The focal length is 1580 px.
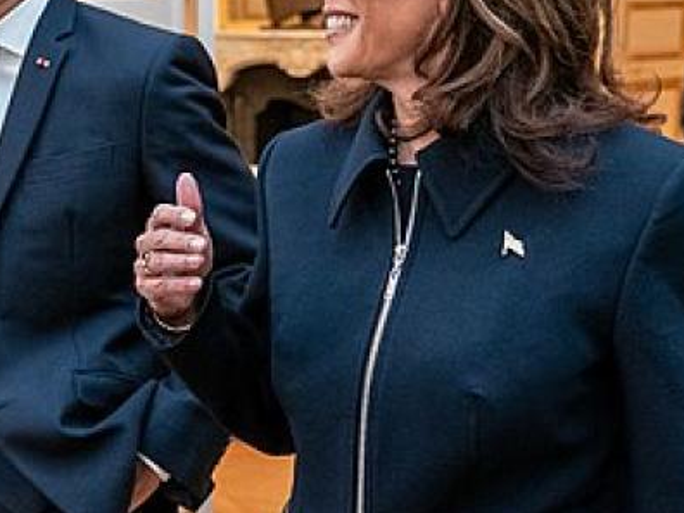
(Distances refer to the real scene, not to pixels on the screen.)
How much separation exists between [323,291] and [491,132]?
0.20 m

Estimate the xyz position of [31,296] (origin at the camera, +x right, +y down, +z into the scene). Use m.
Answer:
(-0.38, 0.05, 1.94)

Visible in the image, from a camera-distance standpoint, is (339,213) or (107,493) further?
(107,493)

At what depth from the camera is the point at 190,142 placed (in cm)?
201

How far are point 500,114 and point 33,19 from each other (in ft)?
2.79

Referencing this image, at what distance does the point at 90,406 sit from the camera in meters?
1.93

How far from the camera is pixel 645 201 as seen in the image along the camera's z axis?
1326 millimetres

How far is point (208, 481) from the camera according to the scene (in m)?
2.05

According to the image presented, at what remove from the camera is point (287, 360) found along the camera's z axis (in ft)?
4.72

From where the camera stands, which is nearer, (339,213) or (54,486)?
(339,213)

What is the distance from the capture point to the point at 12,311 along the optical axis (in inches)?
76.3

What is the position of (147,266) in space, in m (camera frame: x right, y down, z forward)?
(-0.17, 0.01, 1.37)

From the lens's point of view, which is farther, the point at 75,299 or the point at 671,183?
the point at 75,299

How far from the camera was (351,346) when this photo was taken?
4.55ft

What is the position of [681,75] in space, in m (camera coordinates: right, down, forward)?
(1.60, -0.87, 8.02)

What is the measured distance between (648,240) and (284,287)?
1.08ft

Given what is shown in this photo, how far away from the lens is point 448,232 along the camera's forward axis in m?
1.36

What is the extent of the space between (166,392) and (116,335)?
0.10 meters

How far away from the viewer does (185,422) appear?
1961 mm

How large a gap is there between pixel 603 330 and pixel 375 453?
0.70 feet

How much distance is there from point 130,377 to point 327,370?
0.63 metres
